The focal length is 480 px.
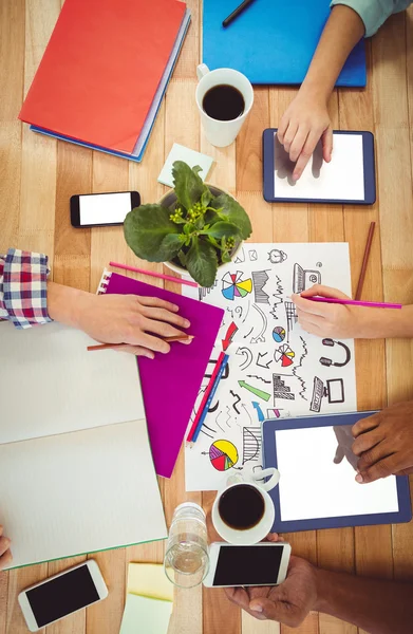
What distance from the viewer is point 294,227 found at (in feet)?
3.03

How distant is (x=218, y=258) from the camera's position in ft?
2.32

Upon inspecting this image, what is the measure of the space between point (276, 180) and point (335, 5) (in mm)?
342

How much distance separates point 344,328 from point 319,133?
37 cm

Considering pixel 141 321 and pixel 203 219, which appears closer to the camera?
pixel 203 219

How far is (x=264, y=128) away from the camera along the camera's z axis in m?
0.93

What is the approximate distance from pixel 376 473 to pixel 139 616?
50cm

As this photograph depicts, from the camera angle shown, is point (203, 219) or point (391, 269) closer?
point (203, 219)

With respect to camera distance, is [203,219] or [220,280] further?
[220,280]

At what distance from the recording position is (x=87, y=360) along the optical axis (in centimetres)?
89

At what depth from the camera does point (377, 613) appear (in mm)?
863

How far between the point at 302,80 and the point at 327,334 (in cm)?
49

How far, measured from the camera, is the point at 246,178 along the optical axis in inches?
36.4

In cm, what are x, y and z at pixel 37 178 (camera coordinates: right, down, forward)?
(-33, -27, 92)

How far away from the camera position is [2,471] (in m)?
0.86

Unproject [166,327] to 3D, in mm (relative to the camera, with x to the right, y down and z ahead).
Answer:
(-73, 18, 867)

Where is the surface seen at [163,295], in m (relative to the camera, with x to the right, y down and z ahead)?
(-0.08, -0.04, 0.91)

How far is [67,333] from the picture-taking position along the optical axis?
89 centimetres

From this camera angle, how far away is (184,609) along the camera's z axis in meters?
0.87

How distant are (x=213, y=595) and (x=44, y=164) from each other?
88 cm

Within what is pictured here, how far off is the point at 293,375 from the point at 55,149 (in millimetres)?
632
